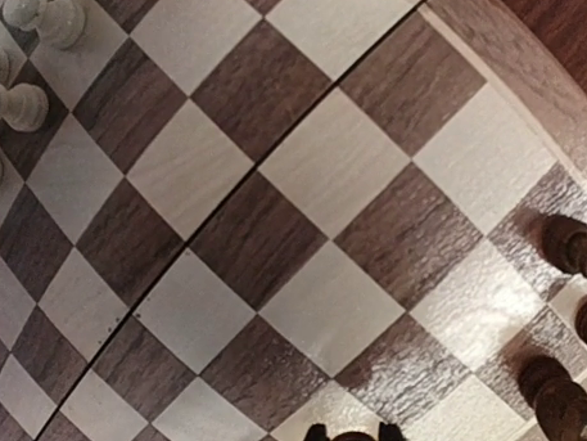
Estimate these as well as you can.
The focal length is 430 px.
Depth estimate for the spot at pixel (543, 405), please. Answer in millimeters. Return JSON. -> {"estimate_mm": 97}
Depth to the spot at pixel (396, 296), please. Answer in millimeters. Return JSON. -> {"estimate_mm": 117}
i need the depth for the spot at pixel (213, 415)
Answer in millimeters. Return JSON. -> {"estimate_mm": 131}
